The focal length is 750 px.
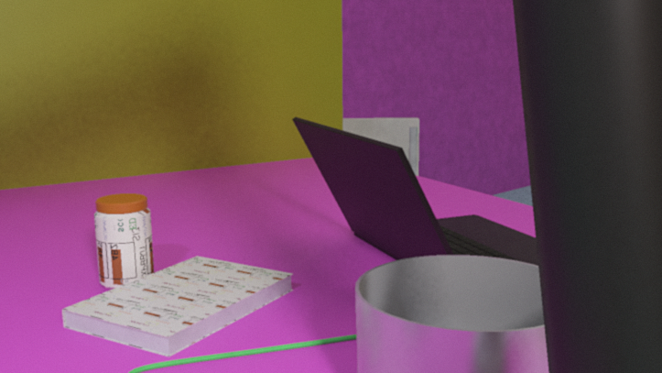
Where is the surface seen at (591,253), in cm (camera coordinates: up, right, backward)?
(-3.0, 11.7, -34.1)

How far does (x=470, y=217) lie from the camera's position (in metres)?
1.34

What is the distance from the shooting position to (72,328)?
34.48 inches

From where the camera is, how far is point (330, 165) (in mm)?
1158

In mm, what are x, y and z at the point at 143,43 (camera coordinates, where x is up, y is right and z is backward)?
(341, -448, -1784)

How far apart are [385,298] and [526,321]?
141 millimetres

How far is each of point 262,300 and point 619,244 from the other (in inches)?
25.96

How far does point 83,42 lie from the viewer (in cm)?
171.5

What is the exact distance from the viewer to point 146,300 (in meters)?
0.91

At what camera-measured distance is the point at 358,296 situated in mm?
649

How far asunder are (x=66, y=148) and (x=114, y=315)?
98.4 cm

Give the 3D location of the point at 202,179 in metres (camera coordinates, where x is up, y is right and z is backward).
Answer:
(0.017, -0.305, -1.779)

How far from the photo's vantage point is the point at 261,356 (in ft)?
2.62

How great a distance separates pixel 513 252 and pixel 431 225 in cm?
26.7

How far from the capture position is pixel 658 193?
0.33 meters

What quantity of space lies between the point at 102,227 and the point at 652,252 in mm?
795

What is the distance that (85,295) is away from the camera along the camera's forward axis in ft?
3.25
